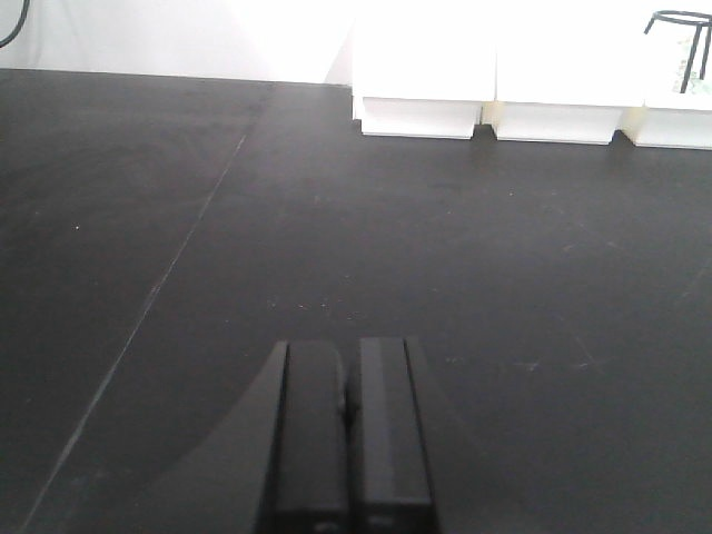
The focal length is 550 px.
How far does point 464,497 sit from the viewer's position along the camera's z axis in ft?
0.226

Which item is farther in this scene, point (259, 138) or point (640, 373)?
point (259, 138)

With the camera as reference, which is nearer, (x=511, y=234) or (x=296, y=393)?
(x=296, y=393)

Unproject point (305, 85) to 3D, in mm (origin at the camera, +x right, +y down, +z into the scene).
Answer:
(-58, -232, 813)

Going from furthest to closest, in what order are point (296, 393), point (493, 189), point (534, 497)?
1. point (493, 189)
2. point (534, 497)
3. point (296, 393)

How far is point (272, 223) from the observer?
1.545ft

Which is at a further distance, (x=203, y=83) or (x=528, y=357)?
(x=203, y=83)

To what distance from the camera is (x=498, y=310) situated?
378 mm

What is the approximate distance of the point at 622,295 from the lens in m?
0.398

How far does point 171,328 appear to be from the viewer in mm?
355

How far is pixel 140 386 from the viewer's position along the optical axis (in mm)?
314

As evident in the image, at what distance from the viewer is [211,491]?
2.70 inches

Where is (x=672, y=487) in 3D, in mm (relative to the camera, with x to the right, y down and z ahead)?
(158, 118, 268)

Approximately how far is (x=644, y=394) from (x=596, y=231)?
0.611ft

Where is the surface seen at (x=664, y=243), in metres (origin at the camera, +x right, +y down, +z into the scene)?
(0.264, 0.000, 0.460)

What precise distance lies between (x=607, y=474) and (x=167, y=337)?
0.257 metres

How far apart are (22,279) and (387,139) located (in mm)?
396

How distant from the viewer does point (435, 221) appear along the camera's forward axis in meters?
0.477

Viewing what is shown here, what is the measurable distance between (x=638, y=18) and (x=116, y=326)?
765 millimetres

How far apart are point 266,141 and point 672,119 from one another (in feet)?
1.459

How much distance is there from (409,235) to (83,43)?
25.22 inches

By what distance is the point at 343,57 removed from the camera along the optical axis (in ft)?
2.658

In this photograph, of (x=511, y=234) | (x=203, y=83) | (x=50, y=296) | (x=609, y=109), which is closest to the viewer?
(x=50, y=296)
